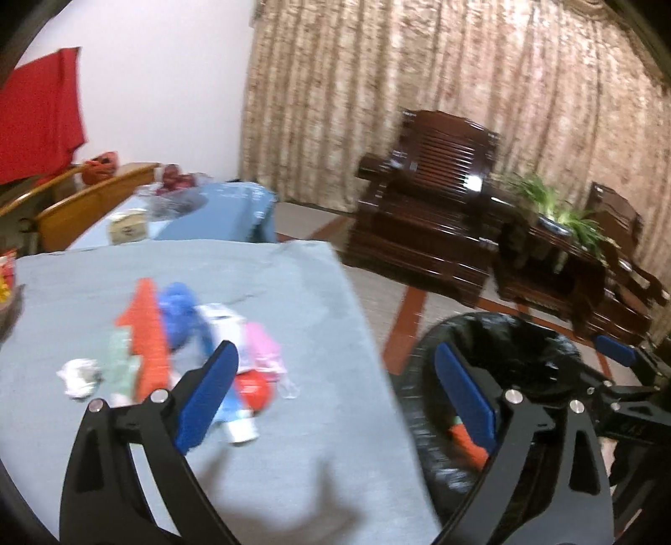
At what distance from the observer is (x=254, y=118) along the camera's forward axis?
2.093 meters

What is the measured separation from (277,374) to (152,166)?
4.863 feet

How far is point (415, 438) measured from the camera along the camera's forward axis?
0.674ft

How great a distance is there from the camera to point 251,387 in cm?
22.8

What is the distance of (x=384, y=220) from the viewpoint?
1.281 metres

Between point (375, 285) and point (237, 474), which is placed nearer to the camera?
point (237, 474)

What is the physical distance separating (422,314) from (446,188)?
93.2 centimetres

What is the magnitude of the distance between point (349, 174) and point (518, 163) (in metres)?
1.387

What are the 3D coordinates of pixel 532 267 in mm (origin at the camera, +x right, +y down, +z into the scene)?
(1435, -59, 1509)

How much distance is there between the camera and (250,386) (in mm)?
228

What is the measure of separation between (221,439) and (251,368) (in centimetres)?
8.7

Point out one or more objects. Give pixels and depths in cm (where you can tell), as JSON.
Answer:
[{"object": "bin", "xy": [524, 335], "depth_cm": 35.1}, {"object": "red ball", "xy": [251, 387], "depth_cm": 22.8}, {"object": "blue wad", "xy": [180, 305], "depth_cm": 28.6}, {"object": "white tube", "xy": [241, 427], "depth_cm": 20.2}, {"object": "white carton", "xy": [222, 320], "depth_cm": 22.1}, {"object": "orange mesh strip", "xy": [144, 330]}]

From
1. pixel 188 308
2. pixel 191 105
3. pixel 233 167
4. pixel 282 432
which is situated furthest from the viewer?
pixel 233 167

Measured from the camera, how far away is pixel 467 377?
0.261 feet

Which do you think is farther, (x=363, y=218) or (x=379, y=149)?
(x=379, y=149)

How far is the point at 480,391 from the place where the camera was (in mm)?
70

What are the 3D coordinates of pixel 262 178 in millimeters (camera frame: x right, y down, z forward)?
(-738, -949, 2345)

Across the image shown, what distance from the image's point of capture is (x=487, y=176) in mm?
1426
